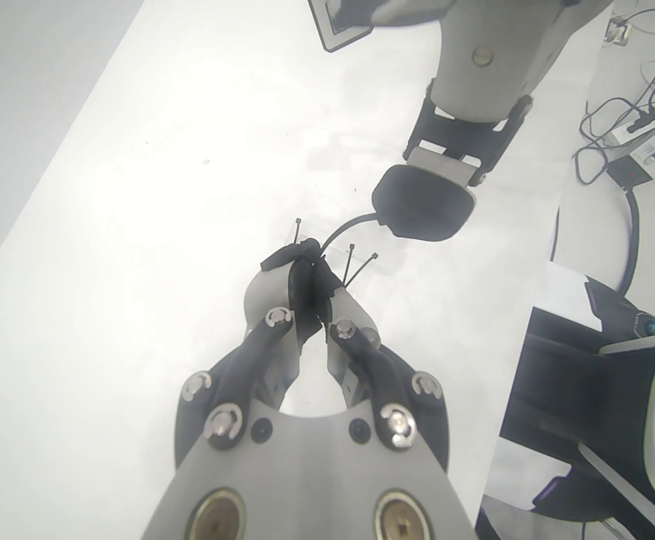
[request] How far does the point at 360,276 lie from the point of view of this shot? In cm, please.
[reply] Approximately 26.4 centimetres
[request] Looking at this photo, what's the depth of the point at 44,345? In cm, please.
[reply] Approximately 25.9 centimetres
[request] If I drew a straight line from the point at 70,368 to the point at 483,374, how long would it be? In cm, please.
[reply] Approximately 45.4 centimetres
